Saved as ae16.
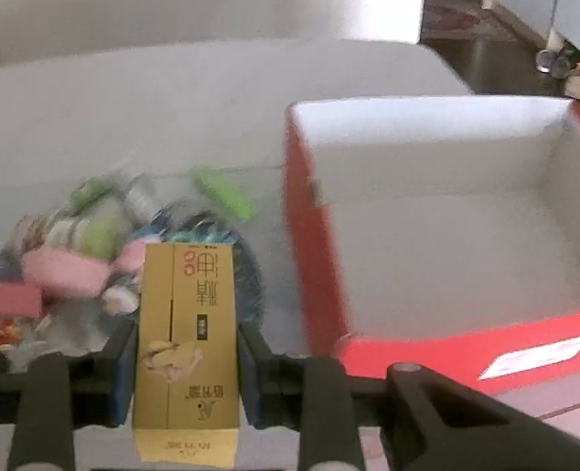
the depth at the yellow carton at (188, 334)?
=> 127 millimeters, roughly.
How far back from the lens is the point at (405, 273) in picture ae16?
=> Looks like 393 millimeters.
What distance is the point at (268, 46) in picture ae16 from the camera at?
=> The point at (268, 46) in picture ae16 sits about 658 millimeters away.
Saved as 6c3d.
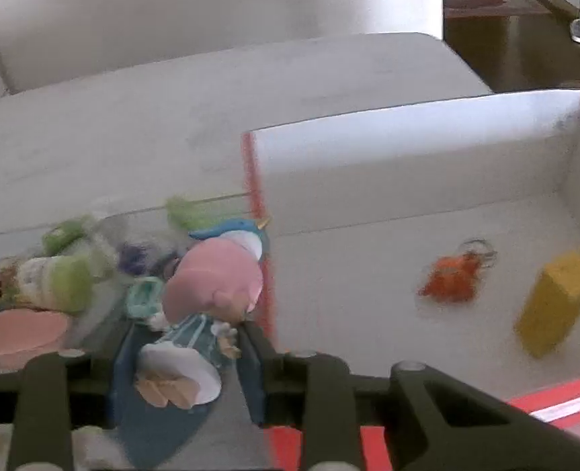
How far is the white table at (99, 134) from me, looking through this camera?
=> Close to 538 millimeters.
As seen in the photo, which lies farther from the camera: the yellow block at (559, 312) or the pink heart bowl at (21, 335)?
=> The pink heart bowl is deeper.
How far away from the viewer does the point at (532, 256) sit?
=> Roughly 363 millimeters.
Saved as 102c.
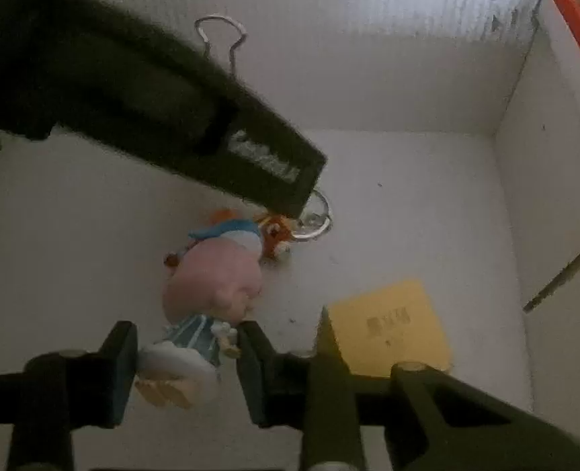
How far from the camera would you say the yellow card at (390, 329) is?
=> The depth is 133 millimeters.
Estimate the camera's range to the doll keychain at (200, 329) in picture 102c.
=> Depth: 134 millimeters.
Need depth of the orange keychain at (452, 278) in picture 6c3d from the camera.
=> Around 341 millimeters.
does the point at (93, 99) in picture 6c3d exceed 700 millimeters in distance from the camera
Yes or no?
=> No
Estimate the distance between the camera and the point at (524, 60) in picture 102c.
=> Its depth is about 204 millimeters.
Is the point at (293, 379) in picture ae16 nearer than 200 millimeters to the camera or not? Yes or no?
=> Yes
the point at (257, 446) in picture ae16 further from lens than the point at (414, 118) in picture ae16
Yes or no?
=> No
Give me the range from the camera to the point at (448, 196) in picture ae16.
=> Somewhere near 457 millimeters.
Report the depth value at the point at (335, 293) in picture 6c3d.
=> About 360 millimeters from the camera.
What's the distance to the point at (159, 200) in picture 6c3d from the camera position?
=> 453 millimeters.
